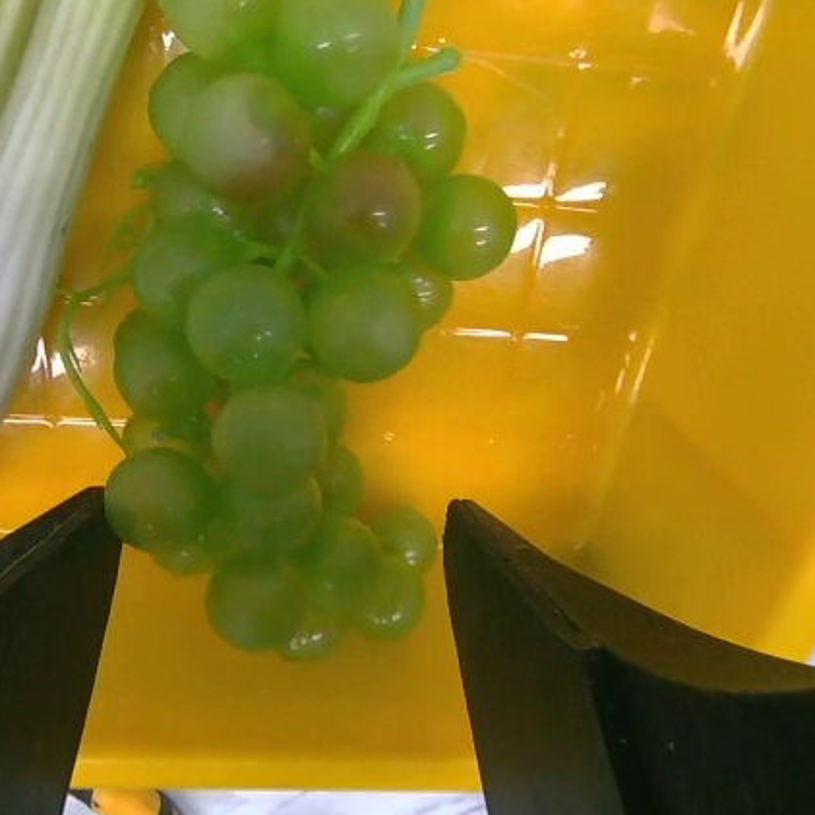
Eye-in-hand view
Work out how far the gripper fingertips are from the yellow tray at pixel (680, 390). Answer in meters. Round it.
My estimate: 0.09 meters.
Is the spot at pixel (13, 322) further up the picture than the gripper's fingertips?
Yes.
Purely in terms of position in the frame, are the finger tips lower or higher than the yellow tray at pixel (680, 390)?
The finger tips are lower in the frame.
